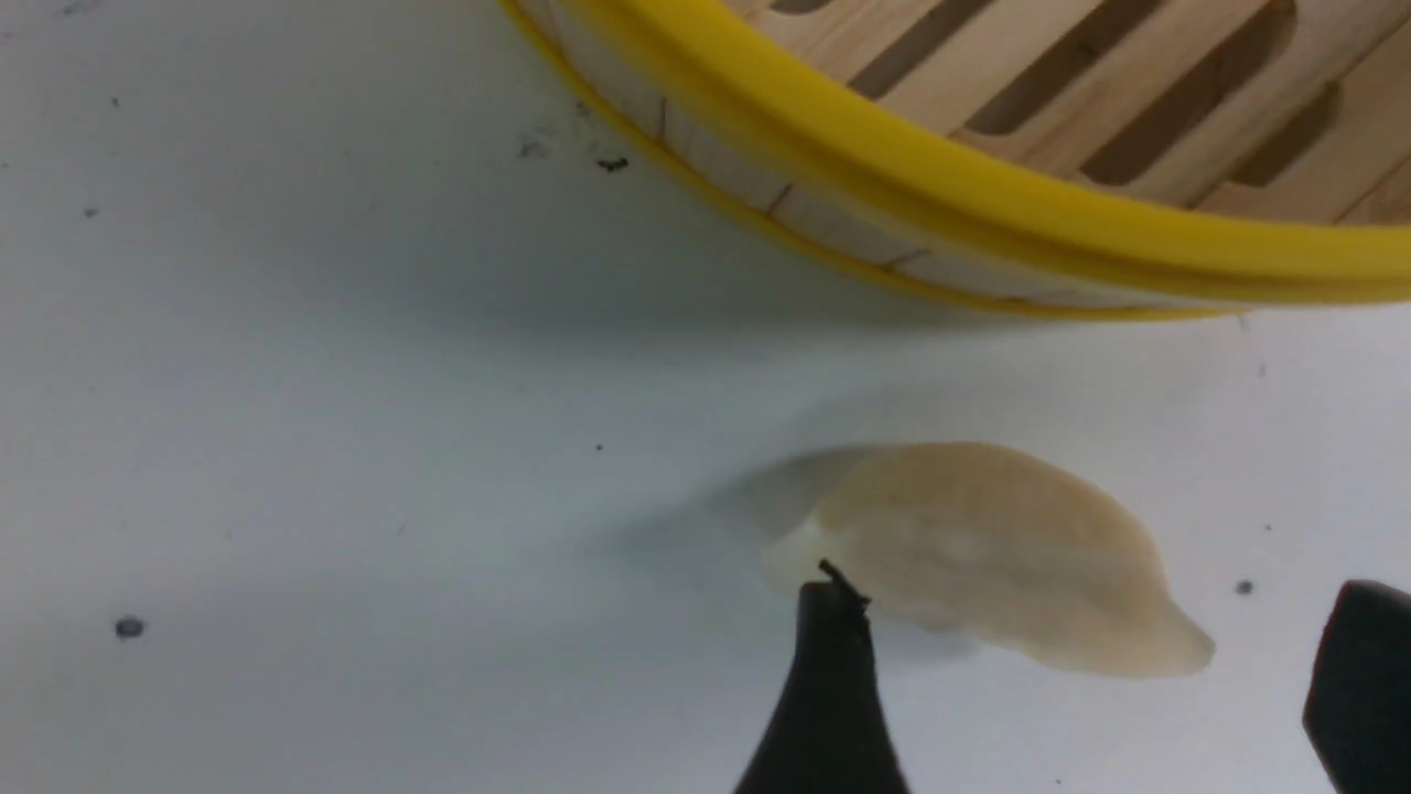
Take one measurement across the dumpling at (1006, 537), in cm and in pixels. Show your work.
Real size ≈ 3.0 cm
Edges: (979, 637), (1029, 457)
Size in the image = √((1029 - 979)² + (637 - 457)²) = 187 px
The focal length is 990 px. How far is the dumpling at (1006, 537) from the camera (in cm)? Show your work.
Distance = focal length × real size / size in the image = 990 × 3.0 / 187 = 15.9 cm
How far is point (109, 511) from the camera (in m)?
0.156
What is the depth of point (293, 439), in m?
0.158
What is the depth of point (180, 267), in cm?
15.5
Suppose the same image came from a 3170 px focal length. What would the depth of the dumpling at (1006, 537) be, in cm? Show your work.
Distance = focal length × real size / size in the image = 3170 × 3.0 / 187 = 50.9 cm
